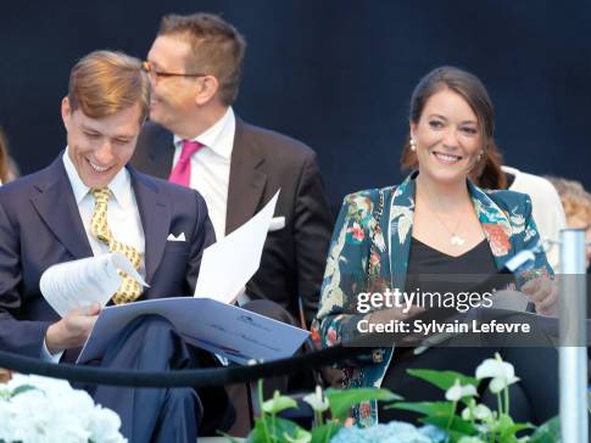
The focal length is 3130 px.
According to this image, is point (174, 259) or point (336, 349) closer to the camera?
point (336, 349)

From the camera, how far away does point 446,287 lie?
8.39 metres

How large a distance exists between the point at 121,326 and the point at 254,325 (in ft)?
1.33

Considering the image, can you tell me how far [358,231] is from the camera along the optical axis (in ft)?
28.0

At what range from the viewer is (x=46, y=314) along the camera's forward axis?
833 cm

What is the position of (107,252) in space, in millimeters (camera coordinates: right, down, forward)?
(-509, 84, 8481)

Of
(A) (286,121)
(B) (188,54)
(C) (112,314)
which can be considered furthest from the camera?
(A) (286,121)

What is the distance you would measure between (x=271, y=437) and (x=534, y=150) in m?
7.10

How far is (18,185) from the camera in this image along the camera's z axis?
28.0ft

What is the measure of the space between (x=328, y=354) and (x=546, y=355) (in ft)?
4.95

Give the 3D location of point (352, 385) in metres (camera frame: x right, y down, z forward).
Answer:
(0.15, 0.44, 8.34)

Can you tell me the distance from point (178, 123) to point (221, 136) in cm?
17

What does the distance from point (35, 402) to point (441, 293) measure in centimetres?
227

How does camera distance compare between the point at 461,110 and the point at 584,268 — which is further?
the point at 461,110

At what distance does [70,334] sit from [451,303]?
965mm

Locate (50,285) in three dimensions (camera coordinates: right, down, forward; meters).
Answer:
(-0.62, 0.16, 7.86)

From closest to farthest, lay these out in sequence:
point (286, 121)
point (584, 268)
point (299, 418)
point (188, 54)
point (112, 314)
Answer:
point (584, 268), point (112, 314), point (299, 418), point (188, 54), point (286, 121)

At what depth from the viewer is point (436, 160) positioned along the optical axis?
342 inches

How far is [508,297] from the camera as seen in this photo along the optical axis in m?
8.05

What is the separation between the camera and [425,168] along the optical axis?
875 cm

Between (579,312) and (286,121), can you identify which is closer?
(579,312)

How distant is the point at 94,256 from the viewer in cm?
839

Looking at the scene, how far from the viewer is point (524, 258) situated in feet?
20.2
